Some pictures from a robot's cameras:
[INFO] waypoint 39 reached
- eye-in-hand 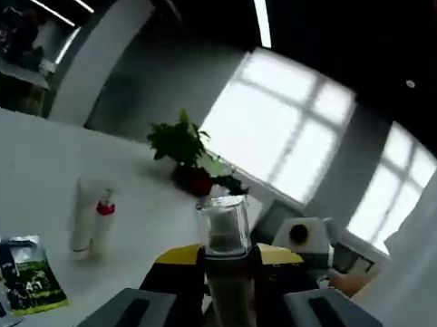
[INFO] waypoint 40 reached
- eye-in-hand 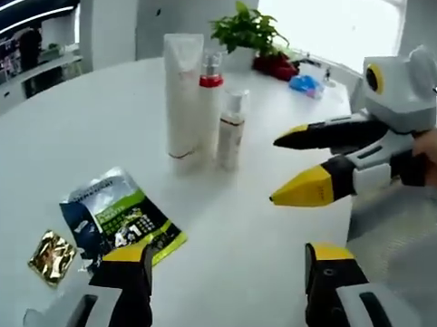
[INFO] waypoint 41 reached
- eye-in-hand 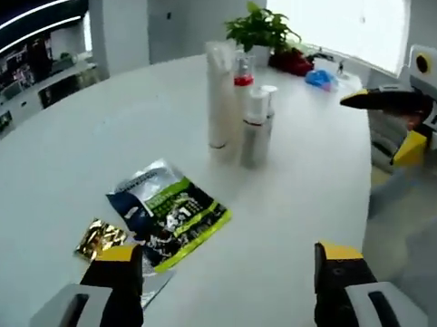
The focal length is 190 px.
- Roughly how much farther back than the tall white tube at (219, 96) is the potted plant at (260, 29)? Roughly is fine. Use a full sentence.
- Relative to the camera, the potted plant at (260, 29) is deeper than the tall white tube at (219, 96) by 2 ft.
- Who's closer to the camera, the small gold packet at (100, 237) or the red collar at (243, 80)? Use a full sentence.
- The nearer to the camera, of the small gold packet at (100, 237) and the red collar at (243, 80), is the small gold packet.
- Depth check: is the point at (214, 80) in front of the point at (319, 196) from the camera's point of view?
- Yes.
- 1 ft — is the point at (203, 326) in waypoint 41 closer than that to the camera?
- Yes.
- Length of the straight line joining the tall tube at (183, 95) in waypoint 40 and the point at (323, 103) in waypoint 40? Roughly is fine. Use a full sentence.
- The direct distance between the tall tube at (183, 95) in waypoint 40 and the point at (323, 103) in waypoint 40 works out to 2 ft.
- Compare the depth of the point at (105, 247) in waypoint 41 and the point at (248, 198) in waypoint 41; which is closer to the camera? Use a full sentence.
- Comparing the point at (105, 247) in waypoint 41 and the point at (248, 198) in waypoint 41, the smaller distance from the camera belongs to the point at (105, 247) in waypoint 41.
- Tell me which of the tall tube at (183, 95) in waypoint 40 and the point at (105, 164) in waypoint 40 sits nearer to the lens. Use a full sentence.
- Of the tall tube at (183, 95) in waypoint 40 and the point at (105, 164) in waypoint 40, nearest the camera position is the tall tube at (183, 95) in waypoint 40.
